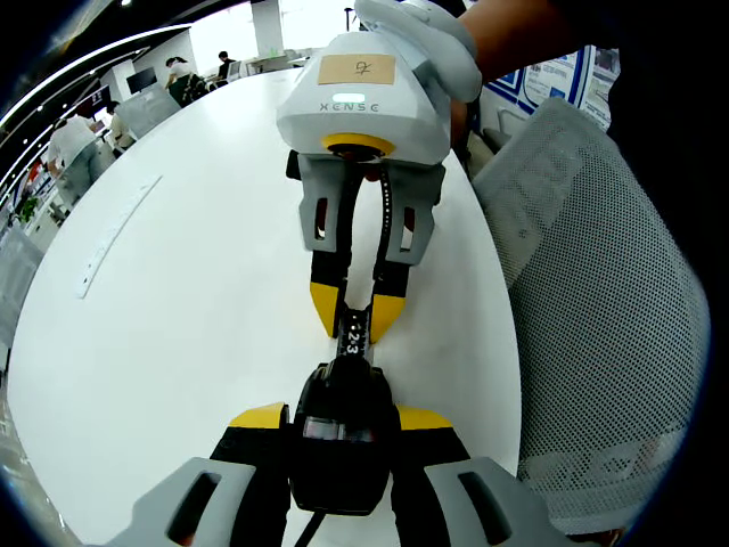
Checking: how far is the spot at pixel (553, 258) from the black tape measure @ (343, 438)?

Around 10.0 inches.

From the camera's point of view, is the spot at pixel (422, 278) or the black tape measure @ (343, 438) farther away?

The spot at pixel (422, 278).

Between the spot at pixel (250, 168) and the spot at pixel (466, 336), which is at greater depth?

The spot at pixel (250, 168).

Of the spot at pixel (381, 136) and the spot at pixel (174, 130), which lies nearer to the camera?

The spot at pixel (381, 136).

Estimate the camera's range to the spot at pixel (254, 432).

Around 2.9 inches.

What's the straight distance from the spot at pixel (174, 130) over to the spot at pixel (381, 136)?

Around 38.2 inches.

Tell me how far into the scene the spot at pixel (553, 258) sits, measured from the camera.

Around 7.4 inches.

